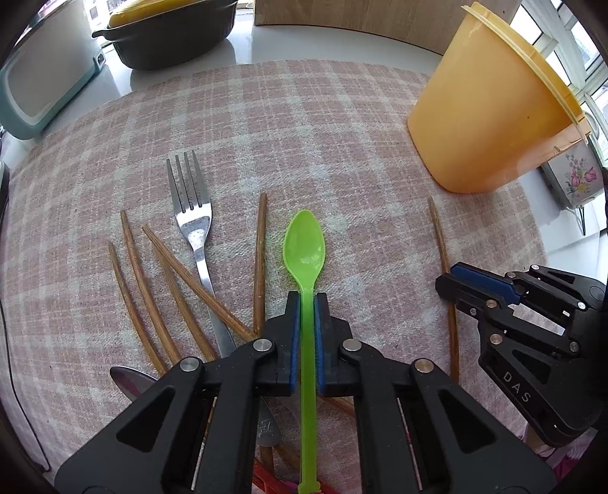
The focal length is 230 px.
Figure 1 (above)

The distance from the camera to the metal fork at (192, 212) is 13.2 cm.
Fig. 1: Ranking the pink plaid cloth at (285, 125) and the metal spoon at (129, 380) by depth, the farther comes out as the pink plaid cloth.
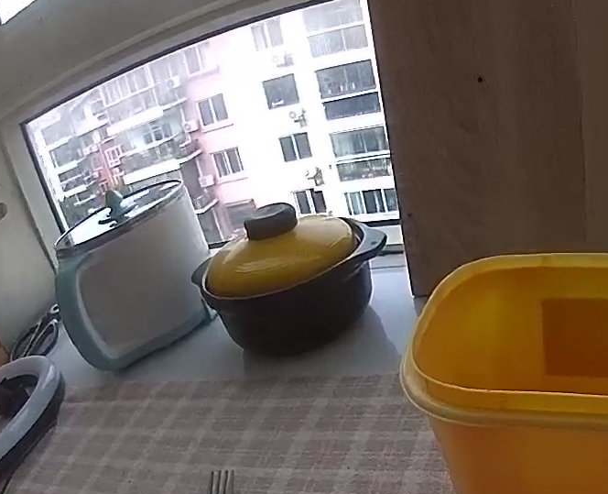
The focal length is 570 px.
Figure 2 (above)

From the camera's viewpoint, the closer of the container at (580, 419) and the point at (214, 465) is the container at (580, 419).
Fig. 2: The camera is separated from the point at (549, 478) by 18.9 cm.
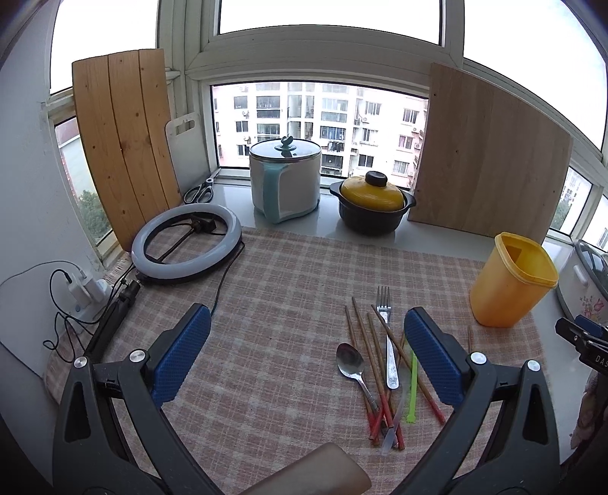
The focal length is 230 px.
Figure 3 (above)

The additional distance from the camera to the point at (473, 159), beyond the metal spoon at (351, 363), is 17.4 cm.
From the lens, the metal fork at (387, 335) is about 31.2 cm away.
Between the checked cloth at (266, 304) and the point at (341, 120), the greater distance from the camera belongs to the point at (341, 120).
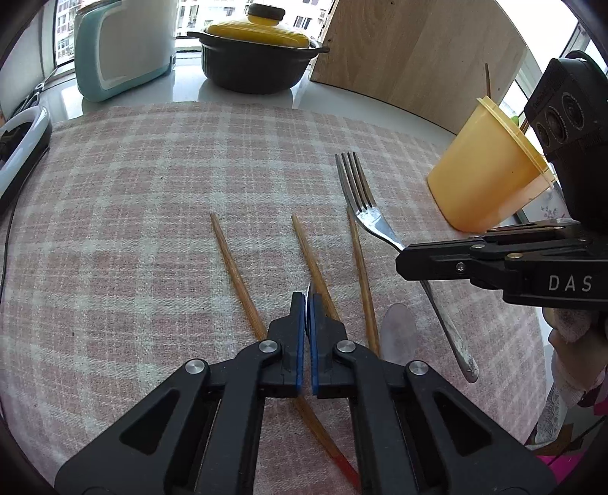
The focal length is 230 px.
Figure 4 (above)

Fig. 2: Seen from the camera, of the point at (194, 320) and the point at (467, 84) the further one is the point at (194, 320).
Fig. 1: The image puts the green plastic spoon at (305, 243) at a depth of 13.3 cm.
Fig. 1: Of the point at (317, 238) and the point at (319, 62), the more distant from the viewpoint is the point at (319, 62).
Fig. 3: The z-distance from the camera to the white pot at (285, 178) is 46.8 cm.
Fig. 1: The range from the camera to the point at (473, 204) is 17.9 cm.
